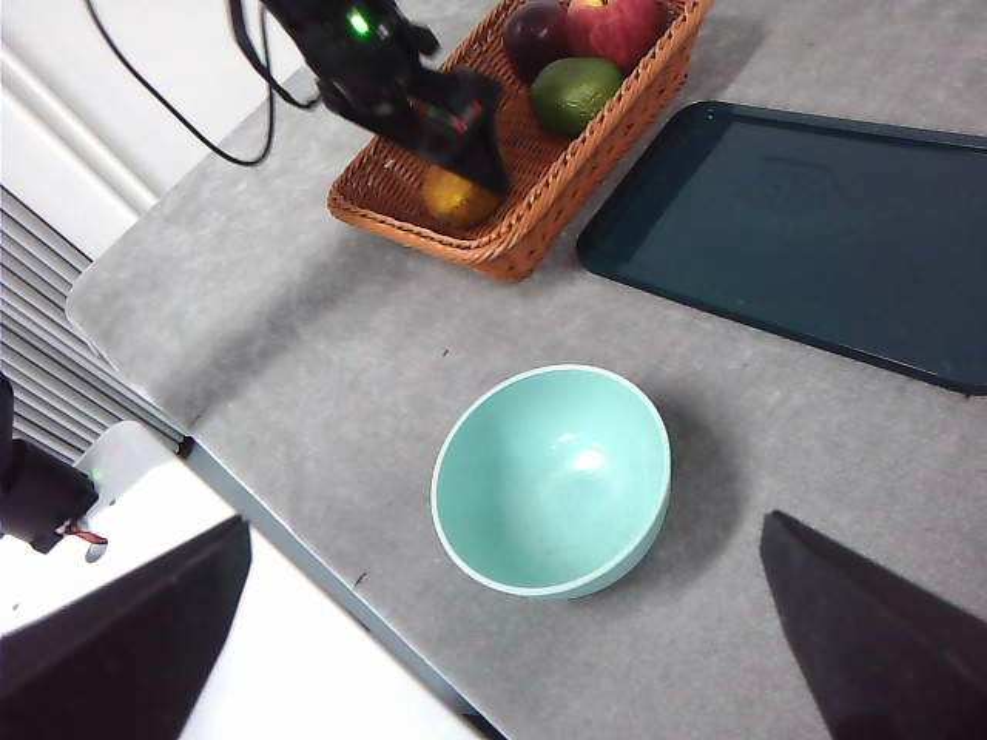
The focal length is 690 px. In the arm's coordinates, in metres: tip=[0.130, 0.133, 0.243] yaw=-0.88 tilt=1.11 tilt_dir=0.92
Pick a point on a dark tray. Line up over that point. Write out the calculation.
Dark tray: pixel (801, 232)
Where the gripper would land: below the picture
Error right in the picture ≈ 0.096 m
Error up in the picture ≈ 0.273 m
Picture right, in the arm's axes = (cos(yaw), sin(yaw)) = (cos(-0.88), sin(-0.88)) = (0.637, -0.771)
Picture up, in the arm's axes = (-sin(yaw), cos(yaw)) = (0.771, 0.637)
Move = error right × picture right + error up × picture up = 0.096 × (0.637, -0.771) + 0.273 × (0.771, 0.637) = (0.272, 0.100) m
New position = tip + move = (0.130, 0.133) + (0.272, 0.100) = (0.402, 0.233) m
Length of the move = √(0.272² + 0.100²) = 0.290 m
Lined up before moving (within 0.02 m)? 0.290 ≥ 0.02, so no
